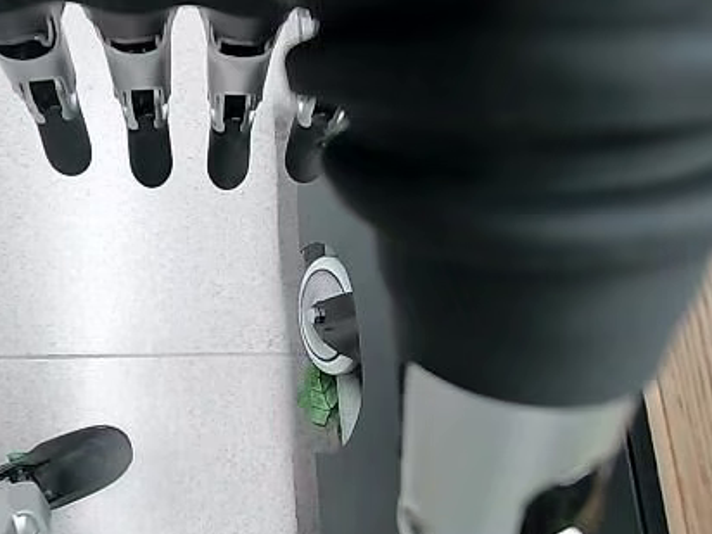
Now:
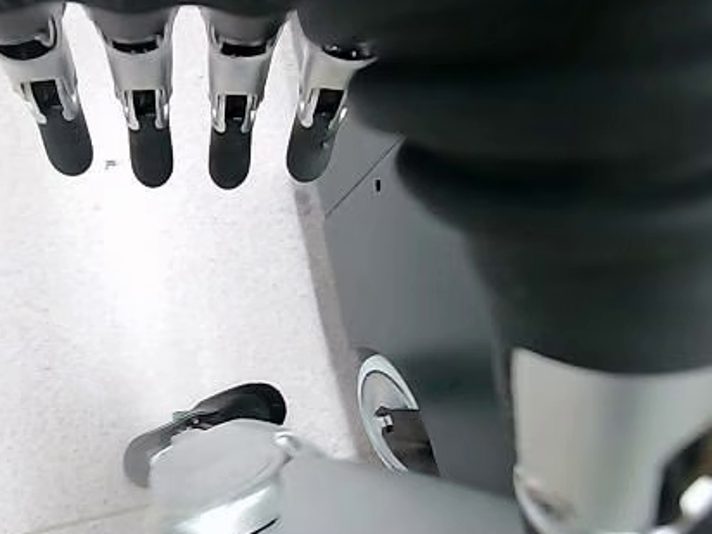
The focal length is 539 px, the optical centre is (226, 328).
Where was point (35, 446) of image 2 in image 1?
out of view
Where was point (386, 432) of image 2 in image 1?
[317, 326]
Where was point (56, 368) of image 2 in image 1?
[26, 217]
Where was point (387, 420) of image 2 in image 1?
[321, 312]
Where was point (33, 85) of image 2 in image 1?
on the gripper
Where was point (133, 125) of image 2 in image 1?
on the gripper
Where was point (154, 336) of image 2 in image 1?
[123, 209]
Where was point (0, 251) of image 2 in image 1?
out of view
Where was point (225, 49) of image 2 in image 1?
on the gripper
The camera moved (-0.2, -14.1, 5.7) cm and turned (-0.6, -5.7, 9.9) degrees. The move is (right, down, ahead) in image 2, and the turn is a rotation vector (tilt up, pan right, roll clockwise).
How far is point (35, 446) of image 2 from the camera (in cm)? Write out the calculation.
Match in image 1: out of view, so can't triangulate
Estimated depth ≈ 56.1 cm
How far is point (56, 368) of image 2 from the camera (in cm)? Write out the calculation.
Match in image 1: (26, 217)
Lens distortion: small
Corrected for the turn = (26, 217) rotated by (0.6, 5.7, -9.9) degrees = (69, 245)
Disparity in y = 245 − 368 = -123 px
Pixels from centre = 245 − 328 = -83 px
Depth = (focal length × move down − pixels from centre × move ahead) ÷ disparity = (539 × (-14.1) − (-83) × 5.7) ÷ (-123) = (-7599.9 − (-473.1)) ÷ (-123) = -7126.8 ÷ (-123) = 57.9 cm
